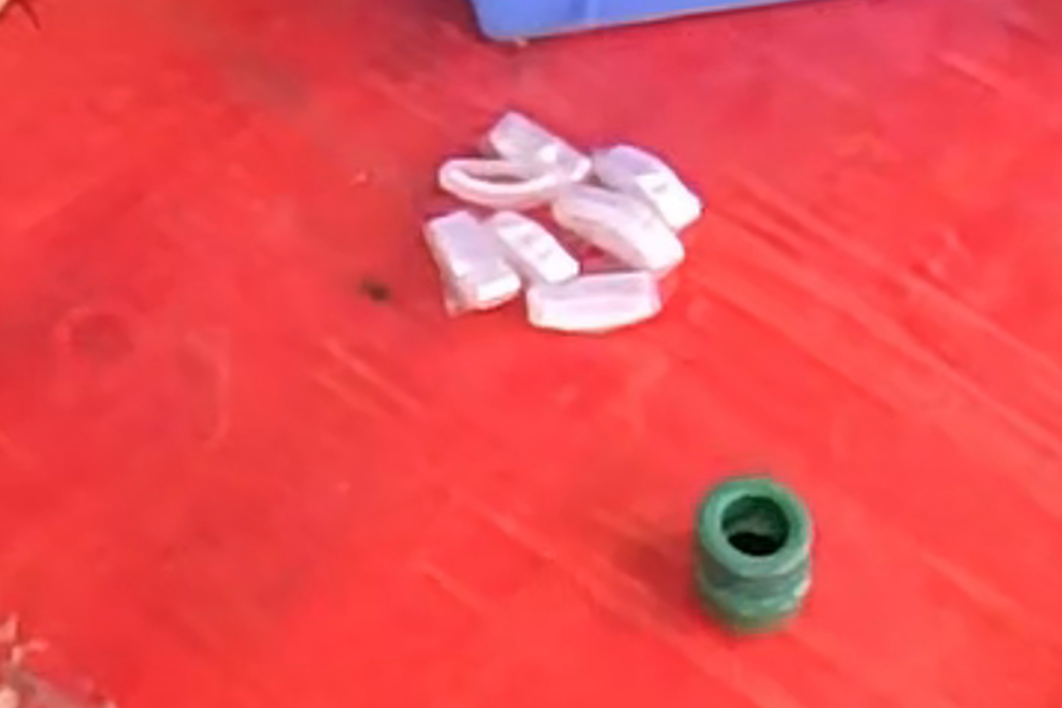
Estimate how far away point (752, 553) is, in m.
0.451
